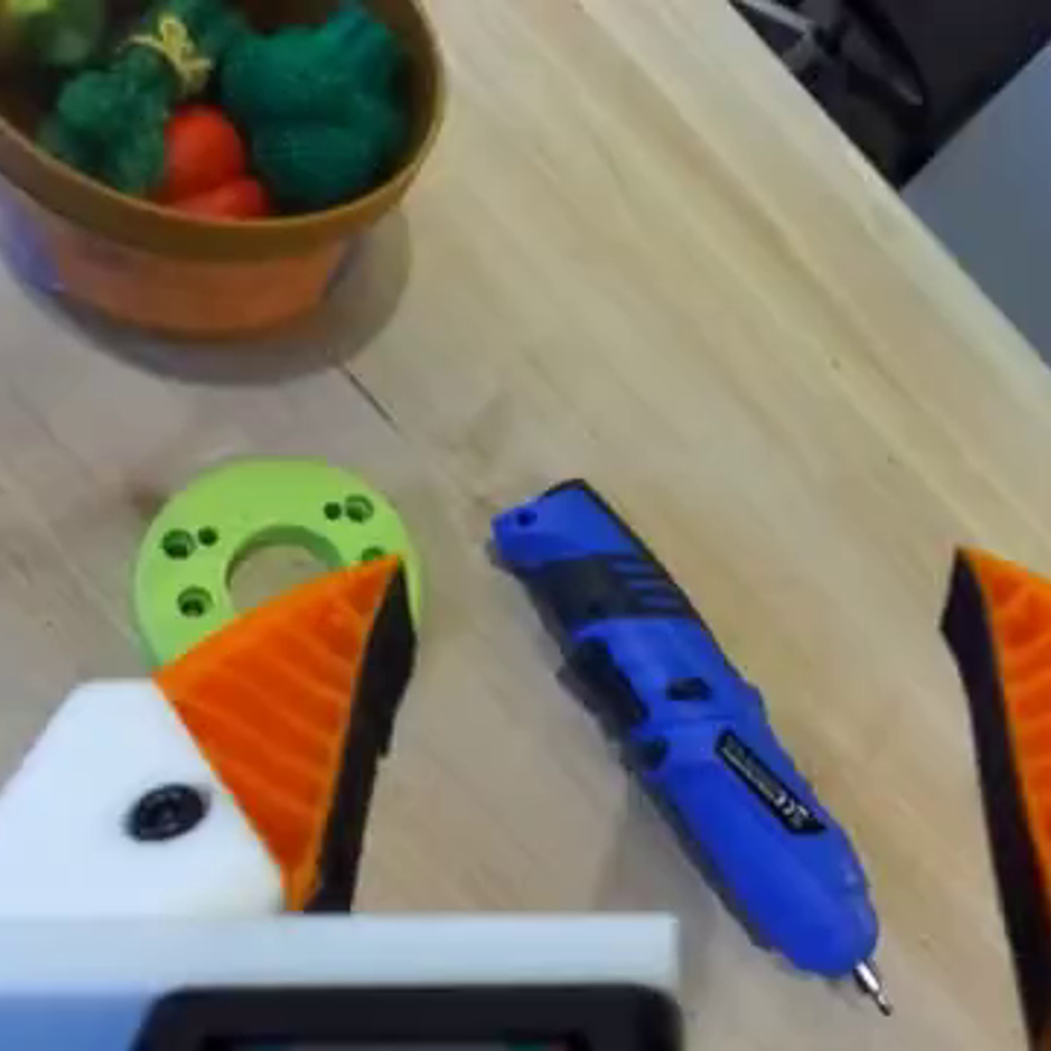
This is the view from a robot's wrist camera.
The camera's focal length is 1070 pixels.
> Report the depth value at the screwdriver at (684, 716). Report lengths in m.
0.373 metres.
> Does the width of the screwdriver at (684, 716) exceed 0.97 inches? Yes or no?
Yes.
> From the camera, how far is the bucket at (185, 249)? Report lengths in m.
0.300 metres.
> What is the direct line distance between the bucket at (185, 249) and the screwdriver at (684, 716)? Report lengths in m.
0.216 metres.
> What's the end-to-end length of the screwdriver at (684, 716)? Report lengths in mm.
201 millimetres.
